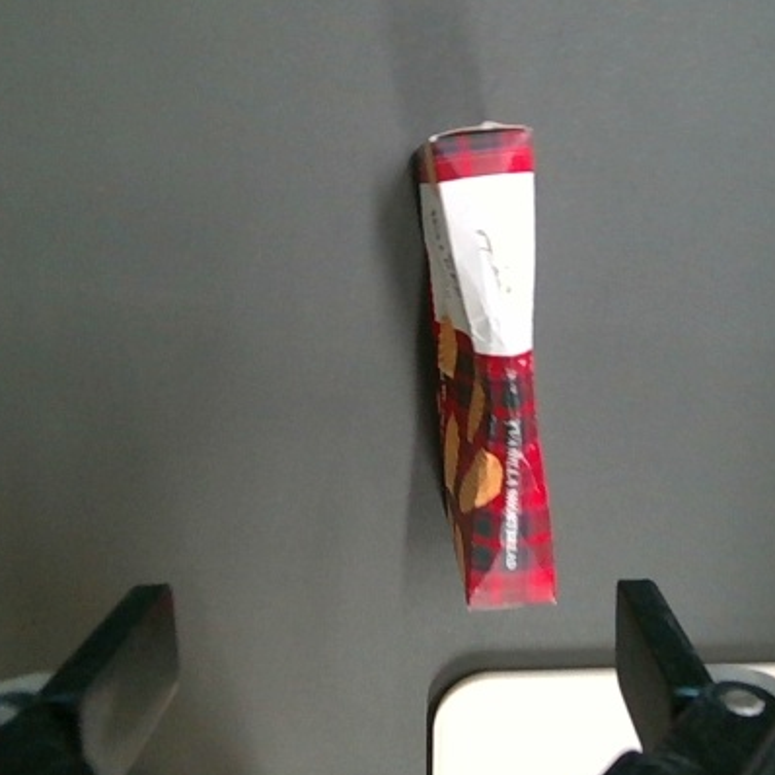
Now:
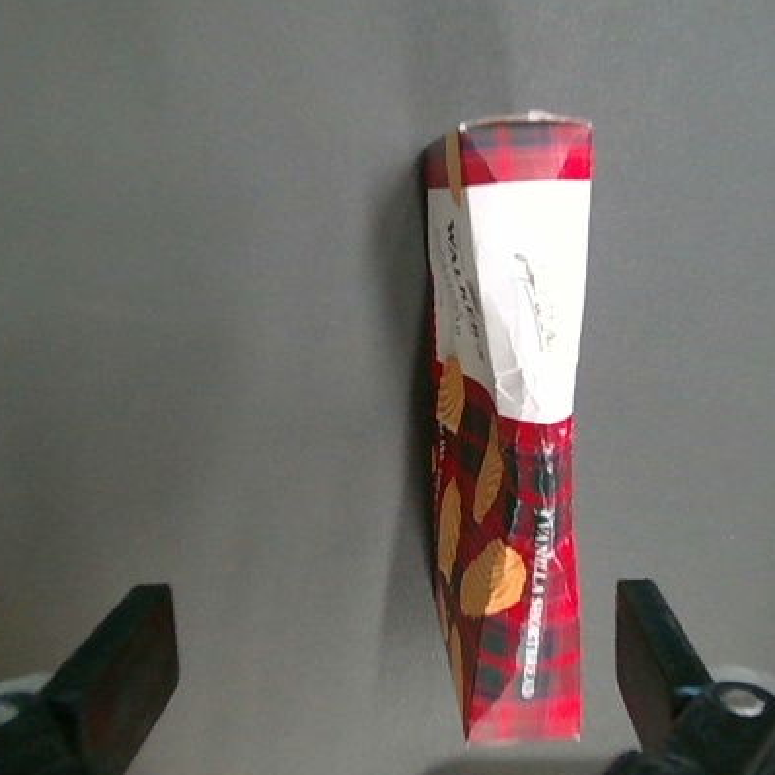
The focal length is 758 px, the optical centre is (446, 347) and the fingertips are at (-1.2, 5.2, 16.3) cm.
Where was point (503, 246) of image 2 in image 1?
[468, 225]
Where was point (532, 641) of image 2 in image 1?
[511, 524]
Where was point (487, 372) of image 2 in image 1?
[466, 322]
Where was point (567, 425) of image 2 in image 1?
[527, 357]
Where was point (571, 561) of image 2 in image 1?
[538, 462]
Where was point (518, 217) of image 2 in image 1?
[479, 202]
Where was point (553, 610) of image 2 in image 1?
[526, 499]
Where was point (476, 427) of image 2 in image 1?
[465, 369]
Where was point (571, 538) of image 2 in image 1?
[537, 444]
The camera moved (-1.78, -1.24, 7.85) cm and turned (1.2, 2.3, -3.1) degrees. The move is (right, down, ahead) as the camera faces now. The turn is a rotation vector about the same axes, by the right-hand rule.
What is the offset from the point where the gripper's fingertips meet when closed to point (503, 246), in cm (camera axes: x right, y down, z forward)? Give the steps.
Match in image 1: (468, 225)
Lens distortion: small
Without the rotation = (468, 225) rotated by (-1.2, -2.3, 3.1) degrees = (444, 242)
Parallax in x = 444 - 503 = -59 px
Pixels from centre = 444 - 446 = -2 px
Depth = (focal length · move right - pixels from centre · move ahead) / parallax = (758 · (-1.78) - (-2) · 7.85) / (-59) = (-1349.24 - (-15.7)) / (-59) = -1333.54 / (-59) = 22.6 cm
Right of the camera = (x - centre x) · depth / focal length = (503 - 446) · 22.6 / 758 = 1.7 cm
Down from the camera = (y - centre y) · depth / focal length = (246 - 347) · 22.6 / 758 = -3.0 cm
Offset = (right, down, depth) - fingertips = (1.7, -3.0, 22.6) - (-1.2, 5.2, 16.3) = (2.9, -8.2, 6.3) cm
If I closed now, would that point be between the fingertips? no
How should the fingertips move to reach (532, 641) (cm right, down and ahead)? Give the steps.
Match in image 1: (511, 524)
Lens distortion: small
Without the rotation = (511, 524) rotated by (-1.2, -2.3, 3.1) degrees = (471, 543)
Parallax in y = 543 - 641 = -98 px
Pixels from centre = 543 - 347 = 196 px
Depth = (focal length · move down - pixels from centre · move ahead) / parallax = (758 · (-1.24) - 196 · 7.85) / (-98) = (-939.92 - 1538.6) / (-98) = -2478.52 / (-98) = 25.3 cm
Right of the camera = (x - centre x) · depth / focal length = (532 - 446) · 25.3 / 758 = 2.9 cm
Down from the camera = (y - centre y) · depth / focal length = (641 - 347) · 25.3 / 758 = 9.8 cm
Offset = (right, down, depth) - fingertips = (2.9, 9.8, 25.3) - (-1.2, 5.2, 16.3) = (4.1, 4.6, 9.0) cm
If I closed now, would that point be between the fingertips? no
